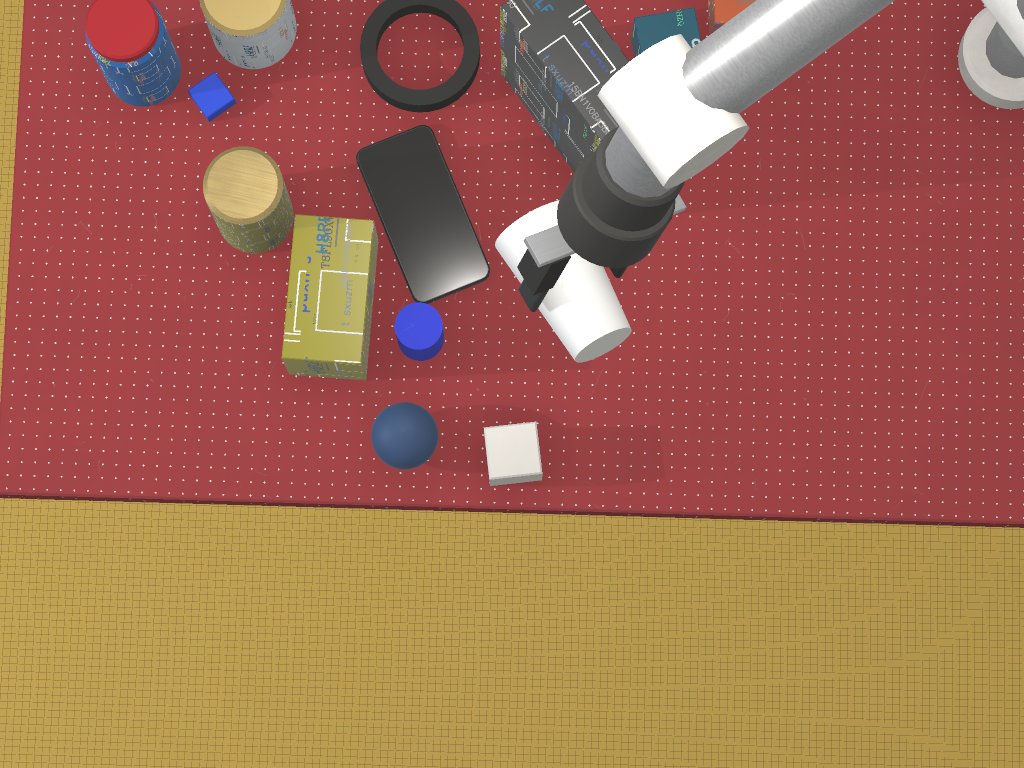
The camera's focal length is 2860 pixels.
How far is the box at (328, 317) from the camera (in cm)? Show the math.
True span: about 13.6 cm
Opposite edges: (323, 376), (337, 217)
Apparent span = sqrt((337 - 323)^2 + (376 - 217)^2) = 160 px
Depth = focal length * true span / apparent span = 2860 * 13.6 / 160 = 243.1 cm
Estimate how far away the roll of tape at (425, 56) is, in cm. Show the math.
True span: about 10.2 cm
Opposite edges: (361, 56), (479, 56)
Apparent span = 479 - 361 = 118 px
Depth = focal length * true span / apparent span = 2860 * 10.2 / 118 = 247.2 cm
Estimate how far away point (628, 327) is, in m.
2.08
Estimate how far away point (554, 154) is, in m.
2.48
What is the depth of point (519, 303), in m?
2.46
